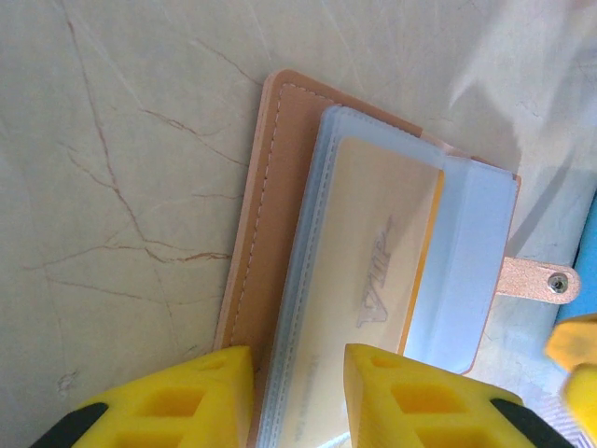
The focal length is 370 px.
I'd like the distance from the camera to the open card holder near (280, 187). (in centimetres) That's 8.5 centimetres.
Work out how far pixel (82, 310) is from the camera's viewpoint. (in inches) Roughly 2.7 inches from the viewpoint.
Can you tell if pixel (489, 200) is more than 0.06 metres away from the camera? yep
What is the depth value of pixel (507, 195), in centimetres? 15.9 centimetres from the camera.
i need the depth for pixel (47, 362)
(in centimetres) Approximately 6.6 centimetres.
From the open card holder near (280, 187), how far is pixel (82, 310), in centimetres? They're about 4.7 centimetres apart.
